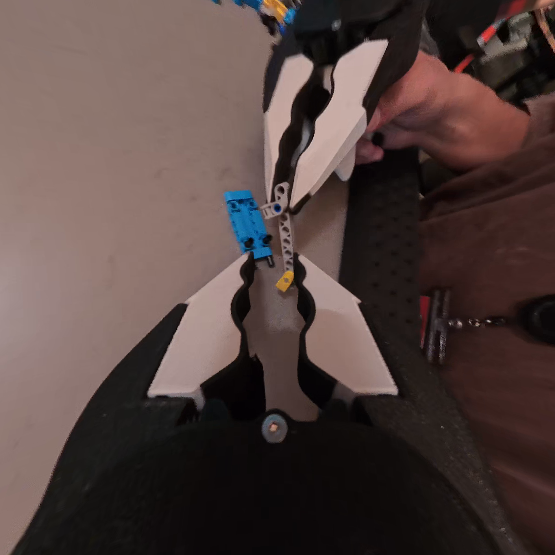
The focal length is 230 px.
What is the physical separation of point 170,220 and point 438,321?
9.60 inches

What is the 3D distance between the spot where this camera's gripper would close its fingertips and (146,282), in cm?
8.5

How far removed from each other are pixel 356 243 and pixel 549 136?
0.200 m

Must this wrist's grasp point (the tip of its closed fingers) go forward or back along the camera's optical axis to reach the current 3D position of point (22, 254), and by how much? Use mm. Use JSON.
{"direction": "back", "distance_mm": 30}

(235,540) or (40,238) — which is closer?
(235,540)

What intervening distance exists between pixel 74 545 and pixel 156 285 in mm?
126

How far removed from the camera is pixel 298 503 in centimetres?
4.1

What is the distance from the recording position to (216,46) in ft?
0.709

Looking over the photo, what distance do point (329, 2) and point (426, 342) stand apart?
271mm

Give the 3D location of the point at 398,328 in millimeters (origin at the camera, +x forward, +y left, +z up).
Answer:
(217, -113, -47)

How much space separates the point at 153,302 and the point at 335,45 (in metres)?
0.198

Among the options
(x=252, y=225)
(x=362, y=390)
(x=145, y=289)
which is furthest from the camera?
(x=252, y=225)

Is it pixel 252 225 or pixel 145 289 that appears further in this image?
pixel 252 225

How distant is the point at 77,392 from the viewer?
0.395 ft

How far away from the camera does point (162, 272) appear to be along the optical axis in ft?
0.500

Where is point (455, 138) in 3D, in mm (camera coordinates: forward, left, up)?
(246, -188, 147)

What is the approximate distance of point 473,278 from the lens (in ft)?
0.680

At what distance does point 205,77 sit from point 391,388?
0.265 meters

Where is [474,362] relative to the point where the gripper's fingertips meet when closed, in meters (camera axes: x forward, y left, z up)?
(0.035, -0.158, -0.083)

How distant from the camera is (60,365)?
0.119 m

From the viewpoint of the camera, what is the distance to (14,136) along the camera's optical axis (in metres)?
0.132

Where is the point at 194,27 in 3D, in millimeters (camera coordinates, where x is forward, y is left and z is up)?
(208, 75, 224)

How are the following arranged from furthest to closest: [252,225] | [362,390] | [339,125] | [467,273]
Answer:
[467,273]
[252,225]
[339,125]
[362,390]

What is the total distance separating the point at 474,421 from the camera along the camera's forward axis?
7.00 inches

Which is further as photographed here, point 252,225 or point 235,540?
point 252,225

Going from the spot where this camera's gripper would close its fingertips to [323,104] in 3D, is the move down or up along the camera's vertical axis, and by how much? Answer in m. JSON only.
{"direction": "up", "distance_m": 0.102}

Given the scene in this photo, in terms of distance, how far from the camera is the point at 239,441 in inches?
1.94
